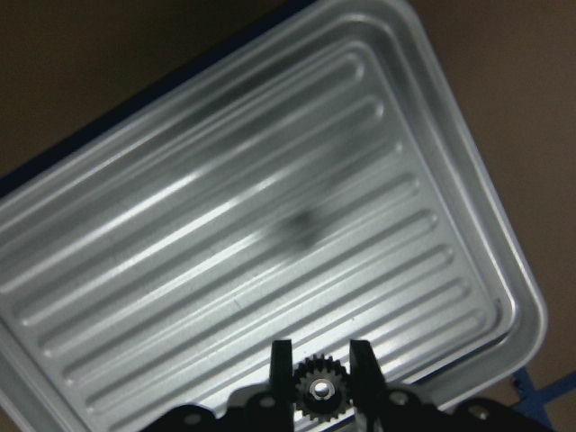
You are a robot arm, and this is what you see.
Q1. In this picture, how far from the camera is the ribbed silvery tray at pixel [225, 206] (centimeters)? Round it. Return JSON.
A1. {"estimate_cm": 20}

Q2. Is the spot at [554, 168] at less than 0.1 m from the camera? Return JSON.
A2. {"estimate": false}

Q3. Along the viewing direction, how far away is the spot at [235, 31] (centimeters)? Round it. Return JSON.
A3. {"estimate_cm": 19}

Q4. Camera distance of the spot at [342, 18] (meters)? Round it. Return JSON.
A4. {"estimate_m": 0.18}

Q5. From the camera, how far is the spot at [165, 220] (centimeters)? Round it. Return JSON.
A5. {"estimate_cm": 20}

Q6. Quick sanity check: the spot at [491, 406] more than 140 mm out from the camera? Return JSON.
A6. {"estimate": false}

